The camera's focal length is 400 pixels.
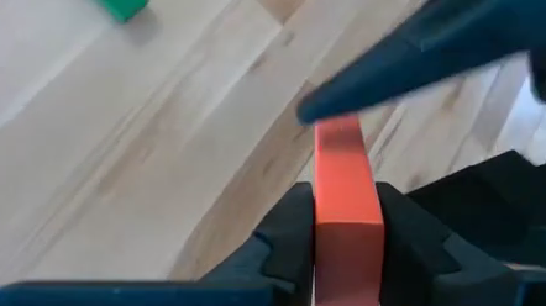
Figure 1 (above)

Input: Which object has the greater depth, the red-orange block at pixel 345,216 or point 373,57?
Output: Point 373,57.
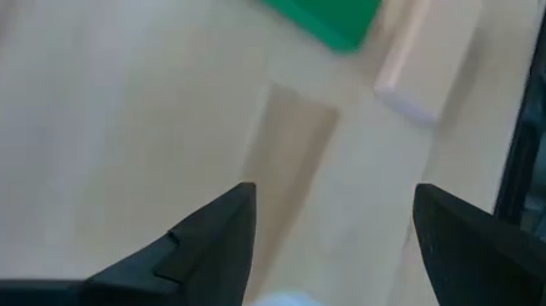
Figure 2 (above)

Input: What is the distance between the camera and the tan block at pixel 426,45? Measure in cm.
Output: 16.1 cm.
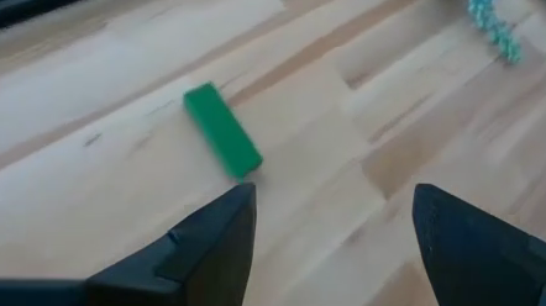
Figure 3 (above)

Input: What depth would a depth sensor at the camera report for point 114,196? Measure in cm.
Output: 28.1 cm.
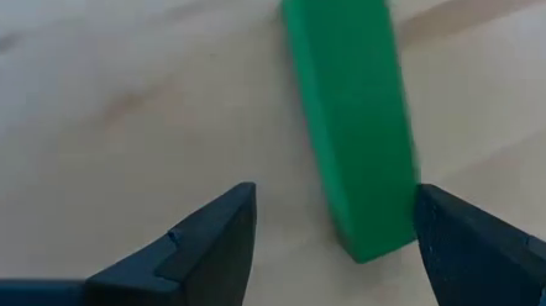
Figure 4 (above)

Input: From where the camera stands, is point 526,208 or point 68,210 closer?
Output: Point 68,210.
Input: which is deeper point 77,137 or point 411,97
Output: Point 411,97.
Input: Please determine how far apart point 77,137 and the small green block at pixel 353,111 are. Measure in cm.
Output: 7.0 cm.
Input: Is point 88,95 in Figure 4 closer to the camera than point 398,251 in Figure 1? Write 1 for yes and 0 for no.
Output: 0
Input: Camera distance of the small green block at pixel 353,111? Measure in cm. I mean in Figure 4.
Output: 10.4 cm.
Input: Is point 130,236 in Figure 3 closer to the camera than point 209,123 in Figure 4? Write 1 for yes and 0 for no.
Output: 0
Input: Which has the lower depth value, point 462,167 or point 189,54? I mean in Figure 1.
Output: Point 189,54.
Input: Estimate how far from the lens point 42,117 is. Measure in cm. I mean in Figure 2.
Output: 12.9 cm.
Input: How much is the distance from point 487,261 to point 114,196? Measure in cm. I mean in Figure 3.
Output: 25.6 cm.
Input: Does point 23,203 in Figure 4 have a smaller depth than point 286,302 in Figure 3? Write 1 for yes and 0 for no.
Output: 1
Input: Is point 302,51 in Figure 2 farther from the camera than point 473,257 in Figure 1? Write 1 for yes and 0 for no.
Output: 1
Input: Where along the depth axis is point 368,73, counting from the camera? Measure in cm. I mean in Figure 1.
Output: 10.1 cm.
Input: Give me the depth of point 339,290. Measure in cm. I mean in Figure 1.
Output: 8.5 cm.
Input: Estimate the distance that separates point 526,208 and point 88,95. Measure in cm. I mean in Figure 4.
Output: 15.2 cm.
